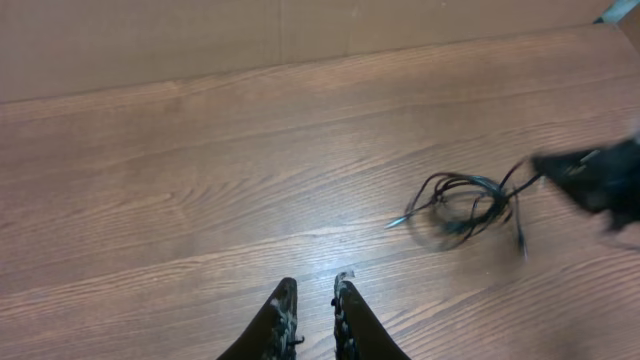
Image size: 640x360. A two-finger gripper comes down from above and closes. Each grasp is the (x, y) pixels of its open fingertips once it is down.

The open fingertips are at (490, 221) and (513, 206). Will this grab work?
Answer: No

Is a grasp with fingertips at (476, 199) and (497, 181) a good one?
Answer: Yes

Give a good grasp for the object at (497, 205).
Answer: [[474, 200], [502, 185]]

